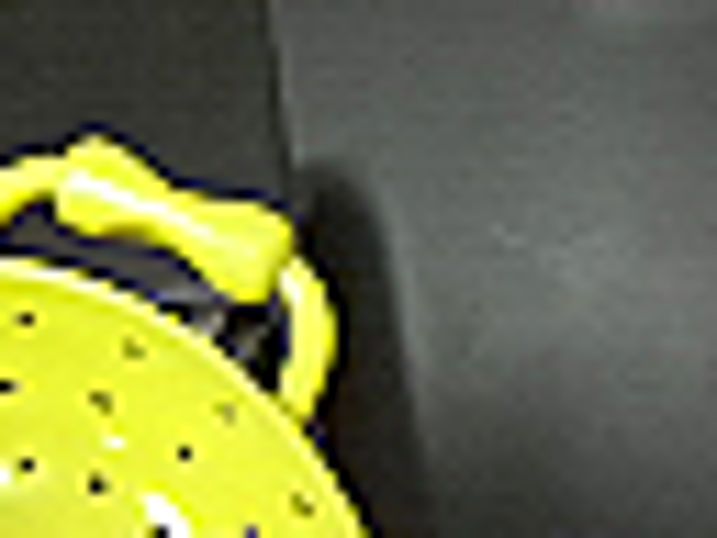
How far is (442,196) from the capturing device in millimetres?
410

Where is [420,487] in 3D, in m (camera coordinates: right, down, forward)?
(0.023, 0.083, 0.388)

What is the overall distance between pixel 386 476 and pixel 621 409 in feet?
0.295

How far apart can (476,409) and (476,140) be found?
0.350 ft

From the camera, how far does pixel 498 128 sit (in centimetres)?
41.1

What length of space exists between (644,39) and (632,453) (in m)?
0.157

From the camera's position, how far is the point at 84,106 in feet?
1.669

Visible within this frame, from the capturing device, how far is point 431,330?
400mm

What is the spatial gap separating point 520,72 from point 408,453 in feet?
0.514

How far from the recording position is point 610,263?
0.391 metres

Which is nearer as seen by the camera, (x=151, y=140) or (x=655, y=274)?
(x=655, y=274)

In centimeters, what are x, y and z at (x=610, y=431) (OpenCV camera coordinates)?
(9.0, 5.9, 37.8)

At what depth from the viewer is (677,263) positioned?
38.5 centimetres

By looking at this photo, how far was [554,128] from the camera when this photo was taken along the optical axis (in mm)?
406

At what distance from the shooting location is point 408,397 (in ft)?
1.300

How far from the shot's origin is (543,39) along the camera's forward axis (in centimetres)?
41.2

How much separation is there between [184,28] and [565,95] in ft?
0.641

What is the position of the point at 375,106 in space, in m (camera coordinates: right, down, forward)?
(0.006, -0.067, 0.424)

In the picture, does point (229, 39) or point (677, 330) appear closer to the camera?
point (677, 330)

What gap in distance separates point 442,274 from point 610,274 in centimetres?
6.2
